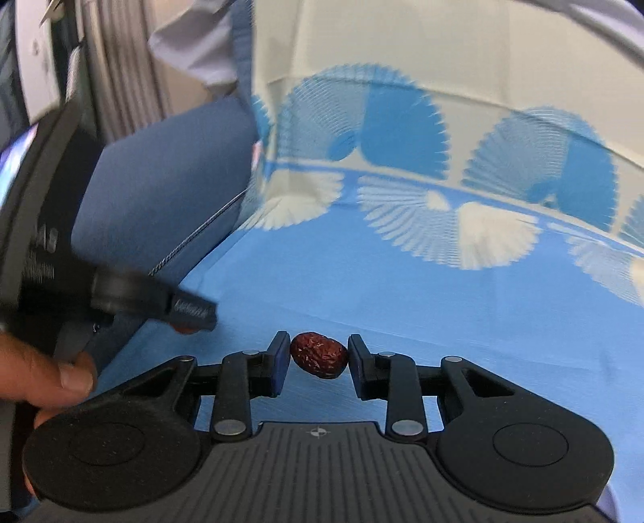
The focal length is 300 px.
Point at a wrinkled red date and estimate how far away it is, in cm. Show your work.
Location: (323, 356)
Edge pixels: (311, 373), (325, 336)
Apparent size = √((325 − 311)² + (373 − 336)²) = 40 px
Physical size ≈ 1.8 cm
Distance from the camera = focal length × physical size ÷ apparent size = 300 × 1.8 ÷ 40 = 13.5 cm
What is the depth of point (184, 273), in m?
0.353
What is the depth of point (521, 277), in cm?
29.6
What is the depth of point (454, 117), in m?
0.352
